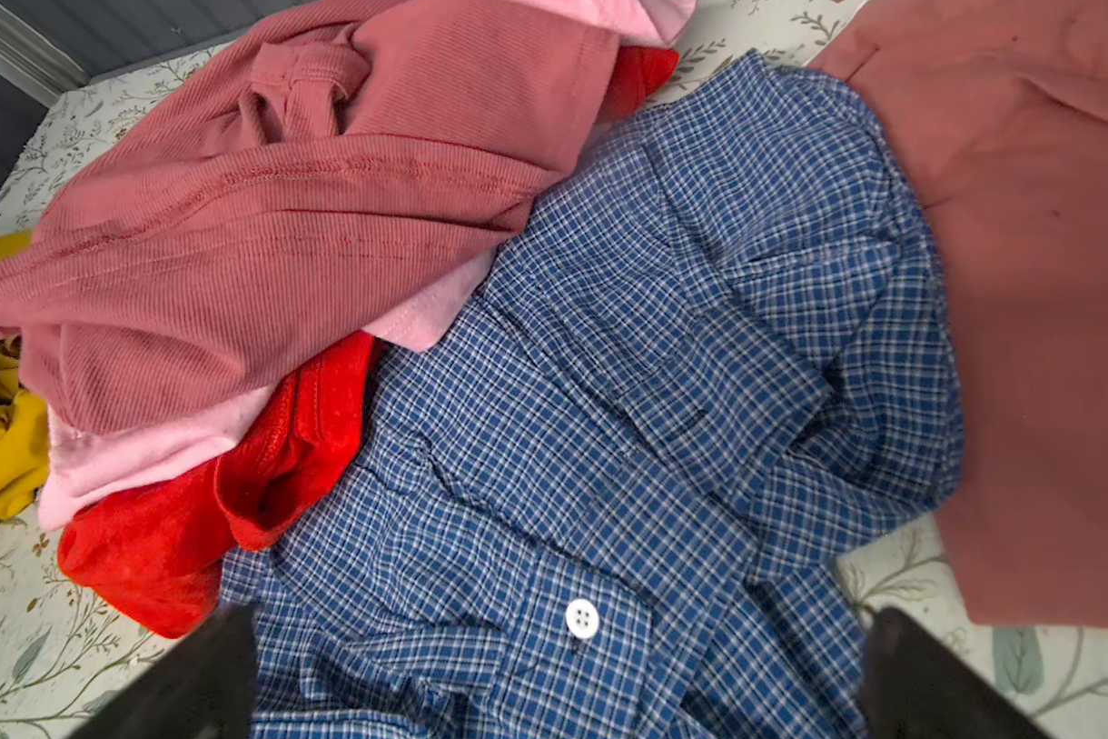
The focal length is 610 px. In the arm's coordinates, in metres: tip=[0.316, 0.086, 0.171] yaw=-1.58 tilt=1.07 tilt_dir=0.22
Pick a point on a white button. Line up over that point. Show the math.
White button: pixel (581, 616)
Going straight down, the gripper lands at: (716, 671)
Offset right in the picture ≈ -0.044 m
Offset up in the picture ≈ 0.017 m
Picture right, in the arm's axes = (cos(yaw), sin(yaw)) = (cos(-1.58), sin(-1.58)) = (-0.009, -1.000)
Picture up, in the arm's axes = (-sin(yaw), cos(yaw)) = (1.000, -0.009)
Move = offset right × picture right + offset up × picture up = -0.044 × (-0.009, -1.000) + 0.017 × (1.000, -0.009) = (0.017, 0.044) m
Goal = tip + move = (0.316, 0.086) + (0.017, 0.044) = (0.333, 0.130) m
Length of the move = √(0.017² + 0.044²) = 0.047 m
Lined up to begin with (within 0.02 m)? 0.047 ≥ 0.02, so no
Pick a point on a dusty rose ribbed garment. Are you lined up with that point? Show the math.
Dusty rose ribbed garment: pixel (286, 184)
Going straight down, the gripper lands at: (716, 671)
Offset right in the picture ≈ -0.137 m
Offset up in the picture ≈ 0.163 m
Picture right, in the arm's axes = (cos(yaw), sin(yaw)) = (cos(-1.58), sin(-1.58)) = (-0.009, -1.000)
Picture up, in the arm's axes = (-sin(yaw), cos(yaw)) = (1.000, -0.009)
Move = offset right × picture right + offset up × picture up = -0.137 × (-0.009, -1.000) + 0.163 × (1.000, -0.009) = (0.164, 0.136) m
Goal = tip + move = (0.316, 0.086) + (0.164, 0.136) = (0.480, 0.222) m
Length of the move = √(0.164² + 0.136²) = 0.213 m
Lined up (within 0.02 m)? 0.213 ≥ 0.02, so no
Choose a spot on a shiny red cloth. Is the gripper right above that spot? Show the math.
Shiny red cloth: pixel (163, 553)
Going straight down, the gripper lands at: (716, 671)
Offset right in the picture ≈ -0.224 m
Offset up in the picture ≈ 0.044 m
Picture right, in the arm's axes = (cos(yaw), sin(yaw)) = (cos(-1.58), sin(-1.58)) = (-0.009, -1.000)
Picture up, in the arm's axes = (-sin(yaw), cos(yaw)) = (1.000, -0.009)
Move = offset right × picture right + offset up × picture up = -0.224 × (-0.009, -1.000) + 0.044 × (1.000, -0.009) = (0.046, 0.224) m
Goal = tip + move = (0.316, 0.086) + (0.046, 0.224) = (0.362, 0.310) m
Length of the move = √(0.046² + 0.224²) = 0.229 m
Lined up (within 0.02 m)? 0.229 ≥ 0.02, so no
